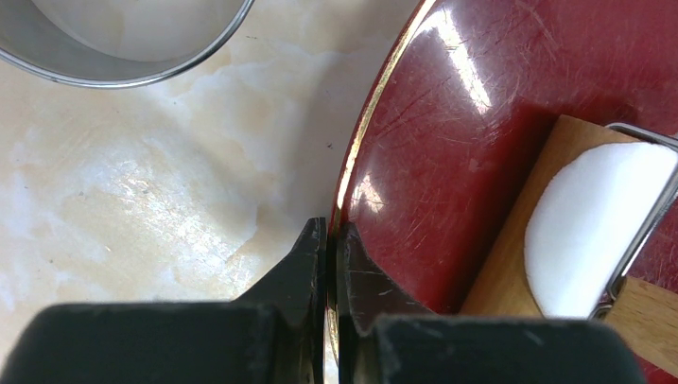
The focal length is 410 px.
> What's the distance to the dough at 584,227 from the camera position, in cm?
13.3 cm
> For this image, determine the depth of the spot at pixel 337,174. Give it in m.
0.147 m
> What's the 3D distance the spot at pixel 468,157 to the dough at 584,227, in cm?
4.4 cm
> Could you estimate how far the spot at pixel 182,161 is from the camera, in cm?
13.3 cm
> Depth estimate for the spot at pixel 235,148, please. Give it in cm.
13.5 cm
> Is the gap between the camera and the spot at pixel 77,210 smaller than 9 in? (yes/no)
yes
